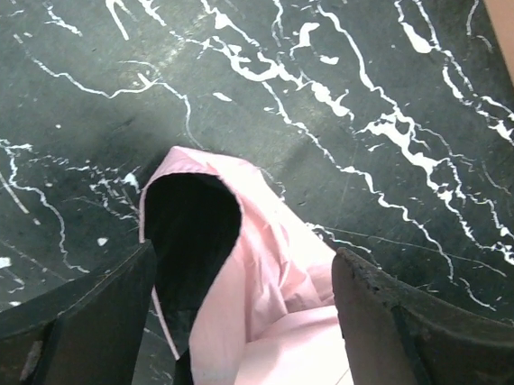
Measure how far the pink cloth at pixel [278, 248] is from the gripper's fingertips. about 41 millimetres
